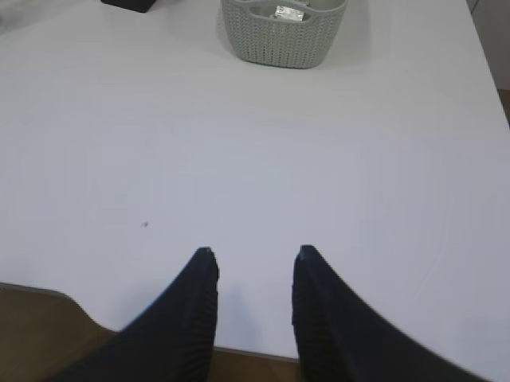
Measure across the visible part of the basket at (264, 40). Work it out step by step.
True size ≈ 13.3 cm
Edges: (227, 34), (335, 34)
Size in the image = 335 - 227 = 108 px
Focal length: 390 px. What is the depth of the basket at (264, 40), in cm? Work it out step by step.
Distance from the camera = focal length · true size / size in the image = 390 · 13.3 / 108 = 48.0 cm
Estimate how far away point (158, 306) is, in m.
0.08
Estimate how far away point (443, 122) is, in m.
0.47
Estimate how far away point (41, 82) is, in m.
0.48
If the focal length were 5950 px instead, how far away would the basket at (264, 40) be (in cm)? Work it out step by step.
Distance from the camera = focal length · true size / size in the image = 5950 · 13.3 / 108 = 732.7 cm
